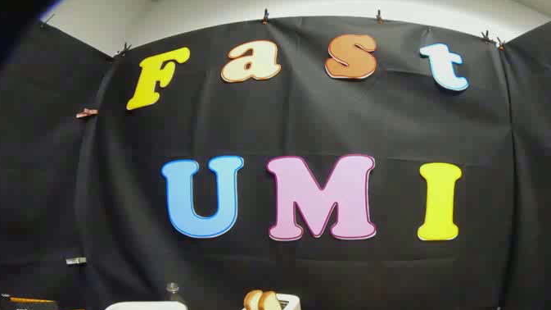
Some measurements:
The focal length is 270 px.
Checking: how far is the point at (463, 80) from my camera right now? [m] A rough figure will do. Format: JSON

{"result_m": 0.89}

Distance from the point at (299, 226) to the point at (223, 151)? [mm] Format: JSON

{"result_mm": 395}

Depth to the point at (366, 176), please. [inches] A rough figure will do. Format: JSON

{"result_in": 33}

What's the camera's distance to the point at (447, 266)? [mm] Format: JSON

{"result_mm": 698}

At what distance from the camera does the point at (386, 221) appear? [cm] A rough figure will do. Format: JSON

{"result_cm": 78}

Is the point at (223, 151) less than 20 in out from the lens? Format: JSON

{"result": false}

